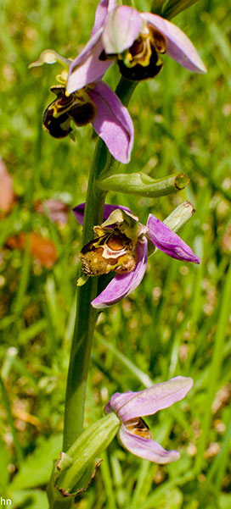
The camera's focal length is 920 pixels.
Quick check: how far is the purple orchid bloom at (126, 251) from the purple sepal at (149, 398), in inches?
1.0 inches
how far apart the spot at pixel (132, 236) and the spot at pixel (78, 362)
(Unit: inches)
1.0 inches
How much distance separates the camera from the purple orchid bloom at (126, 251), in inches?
5.8 inches
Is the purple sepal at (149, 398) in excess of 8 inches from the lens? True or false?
False
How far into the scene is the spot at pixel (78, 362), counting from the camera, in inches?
6.1 inches
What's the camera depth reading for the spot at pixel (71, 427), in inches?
6.2 inches
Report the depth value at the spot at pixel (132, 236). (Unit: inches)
5.8 inches
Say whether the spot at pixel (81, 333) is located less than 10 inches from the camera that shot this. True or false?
True
